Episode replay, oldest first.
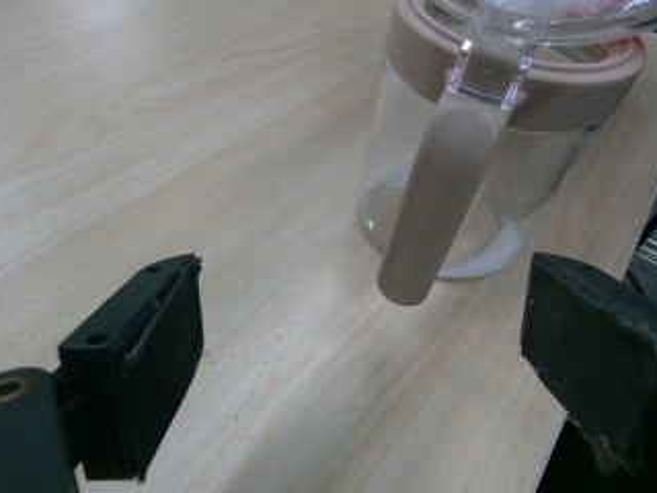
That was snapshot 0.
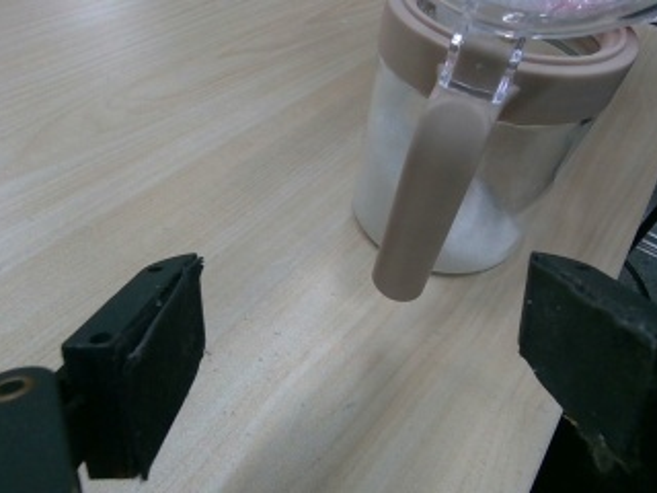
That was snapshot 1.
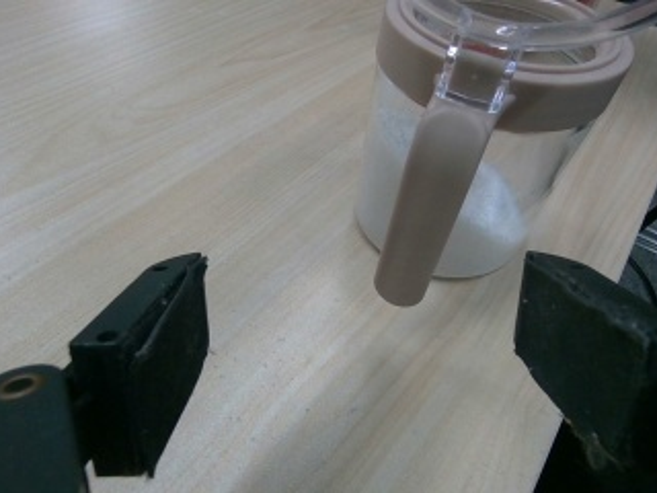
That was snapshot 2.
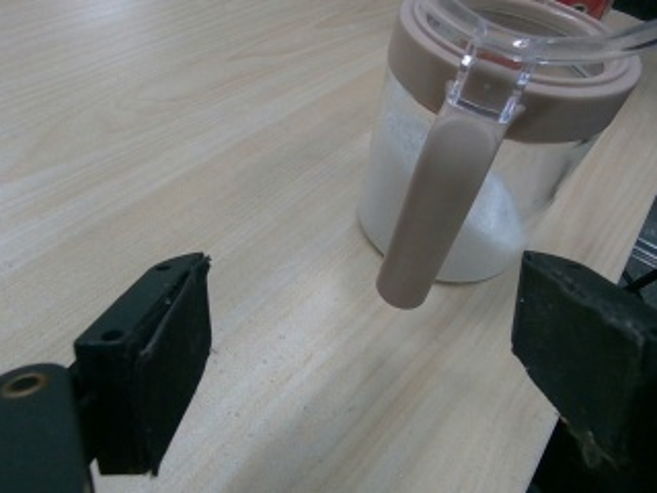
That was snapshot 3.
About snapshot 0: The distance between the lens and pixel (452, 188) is 11.7 cm.
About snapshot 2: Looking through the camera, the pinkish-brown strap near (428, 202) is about 12.3 cm away.
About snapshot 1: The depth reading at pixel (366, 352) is 16.1 cm.
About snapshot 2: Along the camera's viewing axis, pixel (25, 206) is 19.4 cm out.
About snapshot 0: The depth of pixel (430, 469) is 13.7 cm.
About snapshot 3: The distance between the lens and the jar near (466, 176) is 11.6 cm.
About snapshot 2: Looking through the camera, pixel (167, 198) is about 20.7 cm away.
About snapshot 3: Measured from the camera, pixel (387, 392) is 15.7 cm away.
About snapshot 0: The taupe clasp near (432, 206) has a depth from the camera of 12.2 cm.
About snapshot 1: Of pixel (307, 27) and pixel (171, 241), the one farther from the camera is pixel (307, 27).
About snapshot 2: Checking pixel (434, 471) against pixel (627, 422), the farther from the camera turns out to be pixel (434, 471).
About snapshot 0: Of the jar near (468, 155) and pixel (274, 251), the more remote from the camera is pixel (274, 251).
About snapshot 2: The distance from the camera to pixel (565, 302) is 8.2 cm.
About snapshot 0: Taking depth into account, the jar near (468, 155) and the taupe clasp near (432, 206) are 1.7 cm apart.
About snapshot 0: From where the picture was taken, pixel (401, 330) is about 17.0 cm away.
